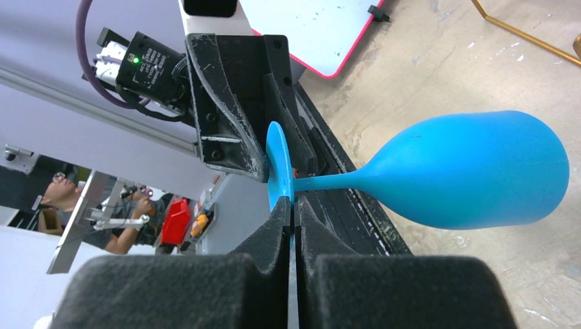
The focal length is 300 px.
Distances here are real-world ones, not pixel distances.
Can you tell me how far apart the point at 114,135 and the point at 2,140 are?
0.332 metres

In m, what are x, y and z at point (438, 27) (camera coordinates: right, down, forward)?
(0.208, -0.207, 0.430)

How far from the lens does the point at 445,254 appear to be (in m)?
0.311

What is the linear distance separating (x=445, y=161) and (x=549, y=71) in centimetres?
22.6

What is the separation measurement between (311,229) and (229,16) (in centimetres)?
21.5

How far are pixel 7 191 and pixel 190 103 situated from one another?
106.3 cm

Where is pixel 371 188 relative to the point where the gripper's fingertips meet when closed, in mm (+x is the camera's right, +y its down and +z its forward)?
(47, -3, 29)

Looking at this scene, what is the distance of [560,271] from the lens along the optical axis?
0.233 m

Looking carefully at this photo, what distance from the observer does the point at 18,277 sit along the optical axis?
7.076ft

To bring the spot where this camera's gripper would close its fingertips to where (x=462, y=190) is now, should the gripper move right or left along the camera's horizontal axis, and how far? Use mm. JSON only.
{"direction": "right", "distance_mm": 94}

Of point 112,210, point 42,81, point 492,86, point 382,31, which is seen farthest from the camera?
point 112,210

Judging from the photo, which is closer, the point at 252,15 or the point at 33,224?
the point at 252,15

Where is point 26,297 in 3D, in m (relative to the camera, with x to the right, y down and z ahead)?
(-1.961, 0.933, 2.139)

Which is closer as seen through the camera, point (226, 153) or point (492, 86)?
point (226, 153)

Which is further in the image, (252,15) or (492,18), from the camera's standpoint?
(252,15)

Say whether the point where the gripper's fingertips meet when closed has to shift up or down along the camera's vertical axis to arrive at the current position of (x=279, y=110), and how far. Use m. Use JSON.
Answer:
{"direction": "up", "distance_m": 0.059}

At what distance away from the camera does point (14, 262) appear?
2180 mm

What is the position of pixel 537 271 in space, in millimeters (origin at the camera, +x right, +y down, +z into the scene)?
(201, 84, 244)

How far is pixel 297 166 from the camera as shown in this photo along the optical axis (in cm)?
20.9

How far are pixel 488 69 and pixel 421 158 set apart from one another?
0.256 m

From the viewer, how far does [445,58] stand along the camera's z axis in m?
0.400

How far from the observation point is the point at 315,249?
7.9 centimetres

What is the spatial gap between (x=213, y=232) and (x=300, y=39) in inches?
23.86

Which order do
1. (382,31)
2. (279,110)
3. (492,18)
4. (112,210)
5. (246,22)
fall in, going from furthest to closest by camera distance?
(112,210) → (382,31) → (492,18) → (246,22) → (279,110)

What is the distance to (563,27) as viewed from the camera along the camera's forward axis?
29.2 cm

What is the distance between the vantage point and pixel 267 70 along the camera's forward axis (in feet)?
0.776

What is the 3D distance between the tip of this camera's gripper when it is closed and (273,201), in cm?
3.7
